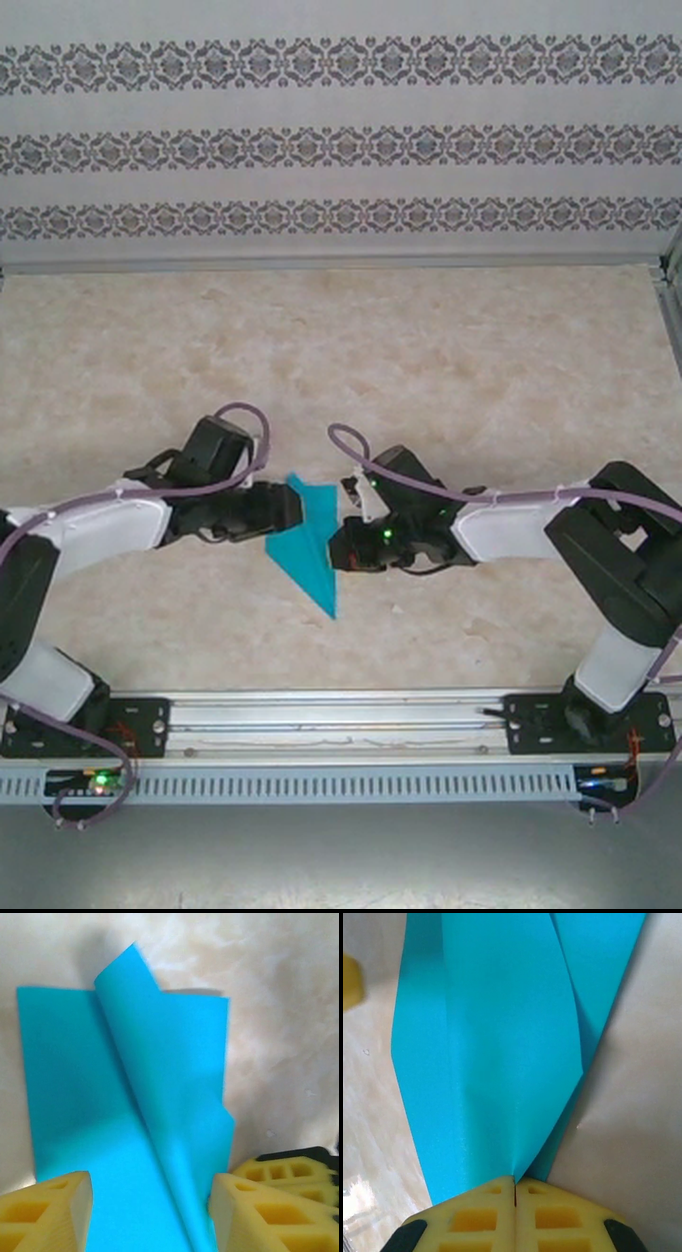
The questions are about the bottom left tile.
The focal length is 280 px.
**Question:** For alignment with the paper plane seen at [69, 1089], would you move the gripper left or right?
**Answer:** left

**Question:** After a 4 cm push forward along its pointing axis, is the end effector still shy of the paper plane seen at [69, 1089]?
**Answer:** no

